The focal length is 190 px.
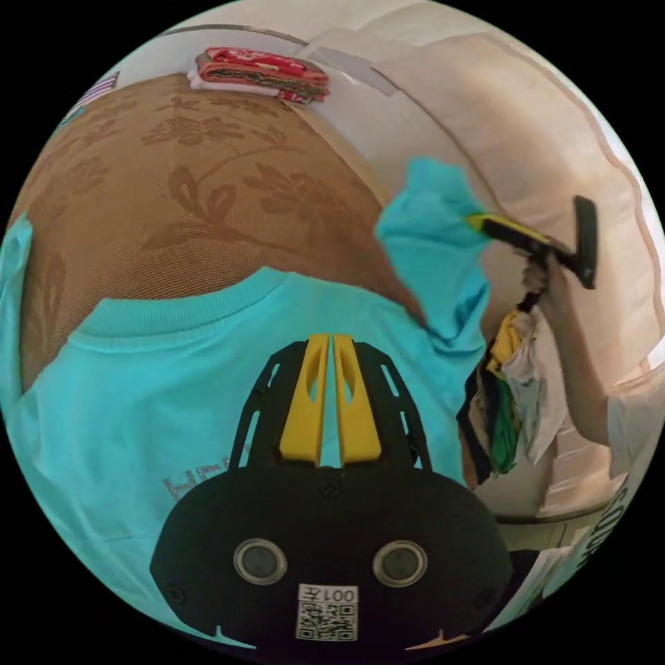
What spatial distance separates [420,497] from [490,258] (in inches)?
26.56

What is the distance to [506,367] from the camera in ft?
1.077

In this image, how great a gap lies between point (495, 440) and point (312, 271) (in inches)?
23.32

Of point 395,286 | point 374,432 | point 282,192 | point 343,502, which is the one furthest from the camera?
point 395,286

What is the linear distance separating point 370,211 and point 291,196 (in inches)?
8.08

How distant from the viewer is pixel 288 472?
49mm

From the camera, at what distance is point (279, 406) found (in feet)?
0.247

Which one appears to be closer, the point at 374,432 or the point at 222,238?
the point at 374,432

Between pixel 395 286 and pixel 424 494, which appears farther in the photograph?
pixel 395 286

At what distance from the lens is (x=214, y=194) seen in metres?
0.184

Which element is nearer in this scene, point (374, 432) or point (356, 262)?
point (374, 432)

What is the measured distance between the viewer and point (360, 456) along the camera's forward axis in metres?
0.061

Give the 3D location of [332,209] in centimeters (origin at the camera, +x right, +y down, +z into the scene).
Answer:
(-1.1, -22.9, 30.7)

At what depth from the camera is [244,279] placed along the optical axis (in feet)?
0.619

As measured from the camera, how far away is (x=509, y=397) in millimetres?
346

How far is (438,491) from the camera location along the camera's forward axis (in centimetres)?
4.3

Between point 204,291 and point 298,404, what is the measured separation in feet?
0.525

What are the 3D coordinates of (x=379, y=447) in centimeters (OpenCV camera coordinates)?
(1.5, 4.0, 6.3)

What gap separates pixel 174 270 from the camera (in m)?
0.146

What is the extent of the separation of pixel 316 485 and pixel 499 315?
702 millimetres

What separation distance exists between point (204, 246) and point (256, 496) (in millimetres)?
227

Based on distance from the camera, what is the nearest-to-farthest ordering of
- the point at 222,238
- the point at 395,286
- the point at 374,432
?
the point at 374,432 < the point at 222,238 < the point at 395,286

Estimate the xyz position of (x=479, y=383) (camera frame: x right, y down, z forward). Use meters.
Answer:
(0.335, 0.109, 0.383)
